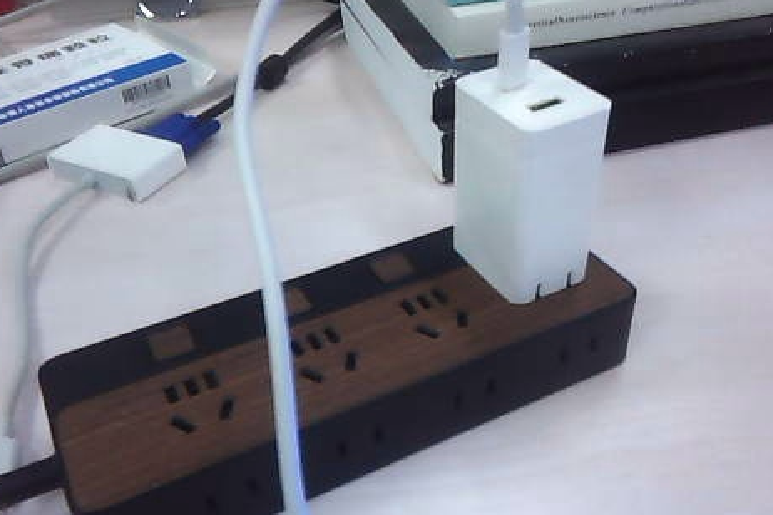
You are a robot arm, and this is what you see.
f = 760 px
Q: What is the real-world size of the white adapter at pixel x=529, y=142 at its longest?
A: Approximately 7.9 cm.
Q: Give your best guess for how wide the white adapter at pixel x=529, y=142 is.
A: Approximately 4.8 cm.
